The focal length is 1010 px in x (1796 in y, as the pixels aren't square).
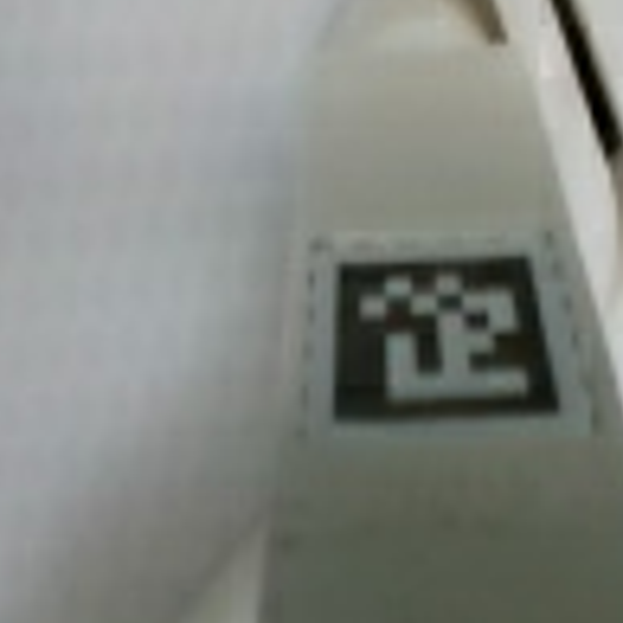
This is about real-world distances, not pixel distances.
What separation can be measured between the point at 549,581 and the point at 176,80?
0.109m

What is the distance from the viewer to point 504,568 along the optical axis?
0.081m

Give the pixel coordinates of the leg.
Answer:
(452, 504)

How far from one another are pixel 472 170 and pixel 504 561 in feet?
0.138

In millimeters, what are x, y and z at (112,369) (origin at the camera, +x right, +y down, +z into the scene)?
(-35, 6, 185)

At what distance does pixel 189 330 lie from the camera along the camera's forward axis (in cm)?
18.3

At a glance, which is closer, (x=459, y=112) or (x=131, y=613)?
(x=459, y=112)

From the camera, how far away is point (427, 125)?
12.5cm

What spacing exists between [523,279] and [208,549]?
3.94 inches

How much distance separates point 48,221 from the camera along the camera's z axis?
18.0 cm

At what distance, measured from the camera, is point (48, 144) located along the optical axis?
0.581 ft

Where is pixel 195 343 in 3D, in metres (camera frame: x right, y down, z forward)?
(-0.021, 0.003, 0.183)

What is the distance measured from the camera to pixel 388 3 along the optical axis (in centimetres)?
15.7

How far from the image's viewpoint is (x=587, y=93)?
0.507ft

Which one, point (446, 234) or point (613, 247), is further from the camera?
point (613, 247)

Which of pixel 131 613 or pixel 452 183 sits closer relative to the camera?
pixel 452 183

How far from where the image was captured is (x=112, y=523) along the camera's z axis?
0.191 metres

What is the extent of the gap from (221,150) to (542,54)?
0.058 m
